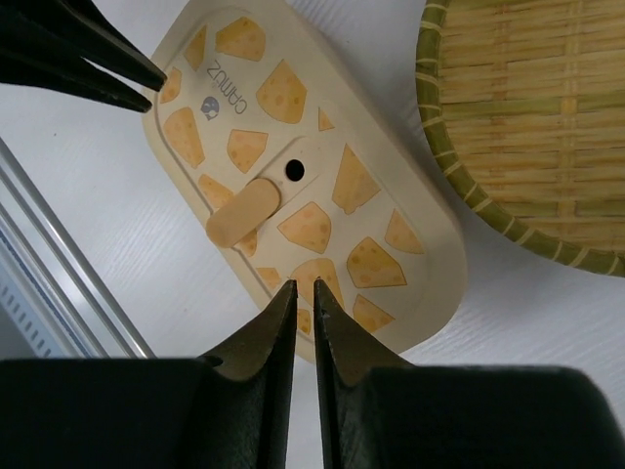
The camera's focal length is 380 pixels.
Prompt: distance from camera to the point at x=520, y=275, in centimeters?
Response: Around 18.7 cm

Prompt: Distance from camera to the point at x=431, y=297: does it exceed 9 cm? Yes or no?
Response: Yes

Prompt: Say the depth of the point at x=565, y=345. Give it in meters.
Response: Around 0.185 m

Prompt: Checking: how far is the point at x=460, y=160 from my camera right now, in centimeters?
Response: Around 17.0 cm

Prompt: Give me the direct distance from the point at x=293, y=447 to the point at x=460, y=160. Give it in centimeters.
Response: Around 22.5 cm

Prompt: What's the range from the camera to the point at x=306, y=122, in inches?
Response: Around 6.5 in

